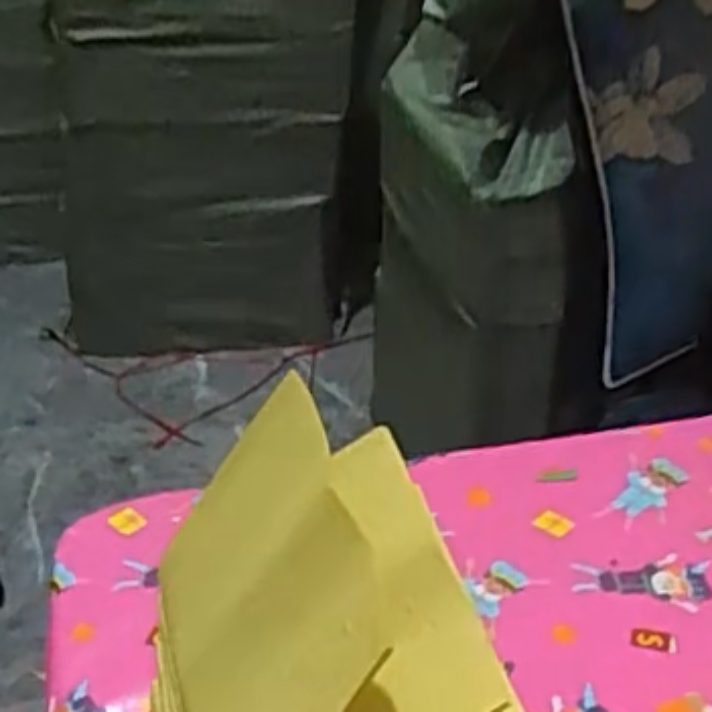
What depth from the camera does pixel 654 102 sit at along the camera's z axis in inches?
46.00

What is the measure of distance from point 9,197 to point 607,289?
1584 mm

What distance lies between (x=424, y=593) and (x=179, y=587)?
12.8cm

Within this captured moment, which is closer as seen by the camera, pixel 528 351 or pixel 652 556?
pixel 652 556

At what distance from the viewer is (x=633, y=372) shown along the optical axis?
54.02 inches

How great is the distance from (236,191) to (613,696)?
1665 millimetres

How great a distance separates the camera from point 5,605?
165.6cm

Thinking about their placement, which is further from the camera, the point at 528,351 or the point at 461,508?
the point at 528,351

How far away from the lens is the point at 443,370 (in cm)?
150.8

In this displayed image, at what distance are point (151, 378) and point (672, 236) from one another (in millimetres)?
1194

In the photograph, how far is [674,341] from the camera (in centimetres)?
134.4

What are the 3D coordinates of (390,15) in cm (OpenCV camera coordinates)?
(5.6, -57.3, 204.1)

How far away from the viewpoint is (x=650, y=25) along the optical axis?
1.113 meters

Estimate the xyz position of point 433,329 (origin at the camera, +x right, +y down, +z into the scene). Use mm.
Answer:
(99, -32, 1529)

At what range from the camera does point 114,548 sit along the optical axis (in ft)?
2.203

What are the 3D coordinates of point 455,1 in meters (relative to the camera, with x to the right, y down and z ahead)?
(0.117, -0.421, 1.447)

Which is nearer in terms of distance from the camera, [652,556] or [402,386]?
[652,556]

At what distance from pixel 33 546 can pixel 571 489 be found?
1.258 meters

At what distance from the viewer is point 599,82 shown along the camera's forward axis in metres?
1.135

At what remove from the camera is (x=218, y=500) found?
49.1 centimetres

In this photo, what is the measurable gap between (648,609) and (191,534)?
0.874ft
